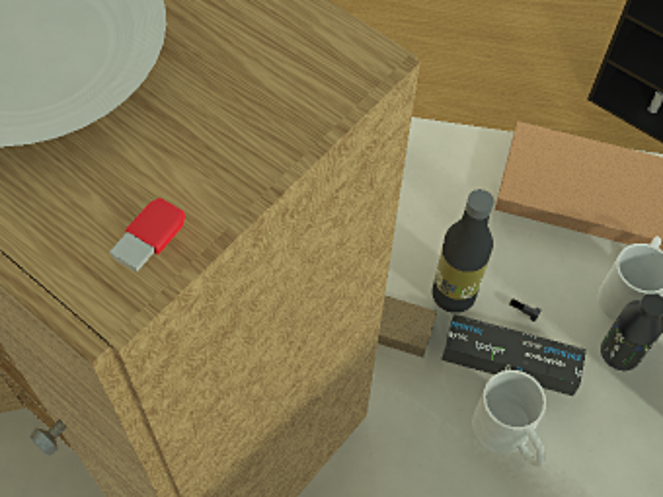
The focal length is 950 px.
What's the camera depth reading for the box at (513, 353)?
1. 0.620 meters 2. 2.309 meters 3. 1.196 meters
3.
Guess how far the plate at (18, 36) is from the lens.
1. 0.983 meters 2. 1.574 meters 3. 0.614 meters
3.
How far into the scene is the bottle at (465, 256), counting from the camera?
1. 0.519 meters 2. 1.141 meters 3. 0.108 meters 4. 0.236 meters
2.
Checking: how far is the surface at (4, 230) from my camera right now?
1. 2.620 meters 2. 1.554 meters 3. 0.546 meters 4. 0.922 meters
3.
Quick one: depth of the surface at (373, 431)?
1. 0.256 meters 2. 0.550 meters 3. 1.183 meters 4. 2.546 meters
3.
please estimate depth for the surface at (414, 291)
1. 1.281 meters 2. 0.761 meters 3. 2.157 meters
1.
